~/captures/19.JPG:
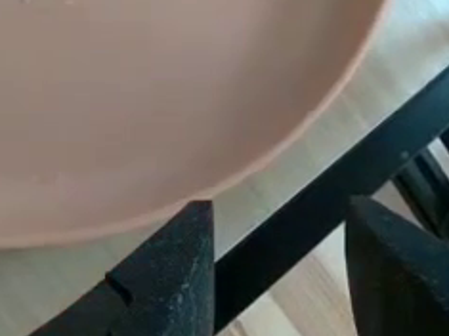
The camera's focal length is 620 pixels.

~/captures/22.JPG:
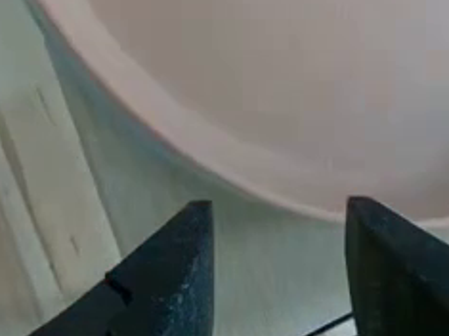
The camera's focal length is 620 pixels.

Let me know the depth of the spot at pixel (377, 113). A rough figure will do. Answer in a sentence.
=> I'd estimate 163 mm.
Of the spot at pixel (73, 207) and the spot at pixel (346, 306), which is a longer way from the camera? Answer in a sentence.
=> It's the spot at pixel (73, 207).
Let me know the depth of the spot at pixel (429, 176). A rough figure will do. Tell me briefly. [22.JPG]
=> Close to 159 mm.
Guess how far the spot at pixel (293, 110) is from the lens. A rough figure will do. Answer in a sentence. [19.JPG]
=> It's about 140 mm away.
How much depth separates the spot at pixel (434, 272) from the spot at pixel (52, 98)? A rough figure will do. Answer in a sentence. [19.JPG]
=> My estimate is 61 mm.
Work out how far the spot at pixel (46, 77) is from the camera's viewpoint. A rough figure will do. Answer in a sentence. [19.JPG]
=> It's about 139 mm away.
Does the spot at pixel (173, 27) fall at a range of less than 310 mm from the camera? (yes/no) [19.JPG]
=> Yes
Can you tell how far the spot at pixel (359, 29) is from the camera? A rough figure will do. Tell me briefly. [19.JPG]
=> 144 mm, roughly.
